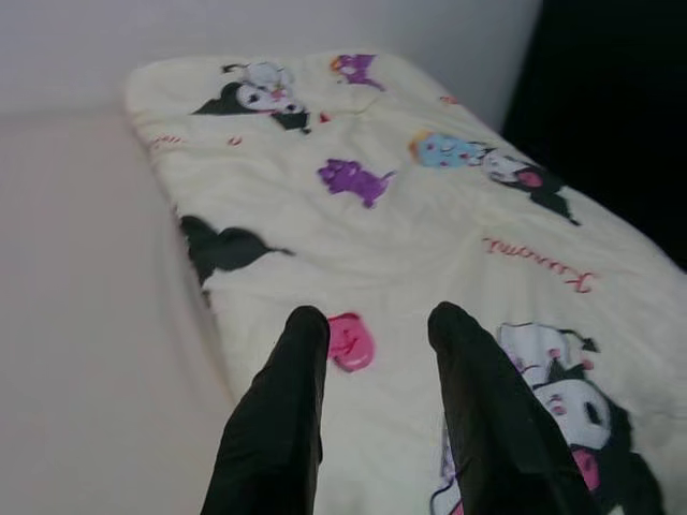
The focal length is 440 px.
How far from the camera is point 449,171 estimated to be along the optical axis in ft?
2.307

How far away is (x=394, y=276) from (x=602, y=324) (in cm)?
24.0

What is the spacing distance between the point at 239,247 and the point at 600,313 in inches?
16.77

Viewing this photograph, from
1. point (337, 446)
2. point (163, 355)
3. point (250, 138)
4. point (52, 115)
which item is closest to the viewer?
point (337, 446)

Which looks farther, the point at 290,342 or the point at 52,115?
the point at 52,115

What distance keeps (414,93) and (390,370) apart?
68.6 centimetres

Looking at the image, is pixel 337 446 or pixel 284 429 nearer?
pixel 284 429

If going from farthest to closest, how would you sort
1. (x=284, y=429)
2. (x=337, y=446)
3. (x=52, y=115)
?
(x=52, y=115) → (x=337, y=446) → (x=284, y=429)

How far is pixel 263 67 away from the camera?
0.882 metres

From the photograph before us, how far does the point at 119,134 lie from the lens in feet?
2.676

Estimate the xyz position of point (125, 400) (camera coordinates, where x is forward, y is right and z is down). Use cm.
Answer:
(43.9, -22.0, 14.3)

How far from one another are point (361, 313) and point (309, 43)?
28.74 inches

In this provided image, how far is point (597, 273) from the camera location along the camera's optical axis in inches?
22.01

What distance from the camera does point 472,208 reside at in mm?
639

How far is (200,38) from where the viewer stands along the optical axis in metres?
0.866

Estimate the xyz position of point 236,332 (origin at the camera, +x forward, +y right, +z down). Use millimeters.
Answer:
(433, -106, 73)

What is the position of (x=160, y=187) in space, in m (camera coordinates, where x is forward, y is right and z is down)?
(0.696, -0.292, -0.112)

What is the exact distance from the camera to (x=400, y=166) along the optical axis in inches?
27.35

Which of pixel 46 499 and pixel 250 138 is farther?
pixel 250 138

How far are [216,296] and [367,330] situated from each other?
0.545ft

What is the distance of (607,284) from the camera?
1.788 ft

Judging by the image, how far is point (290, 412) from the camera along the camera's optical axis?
0.068m
